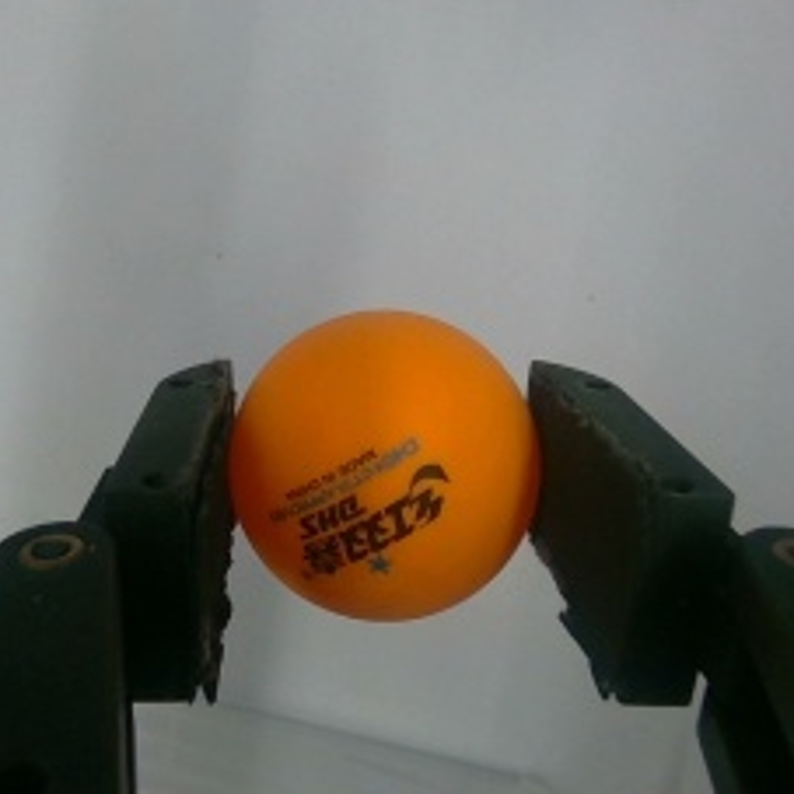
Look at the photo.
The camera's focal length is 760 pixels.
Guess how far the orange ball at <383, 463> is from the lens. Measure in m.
Relative to the camera, the orange ball at <383, 463> sits at a depth of 0.073 m.
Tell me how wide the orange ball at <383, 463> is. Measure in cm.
In reality, the orange ball at <383, 463> is 3.4 cm wide.
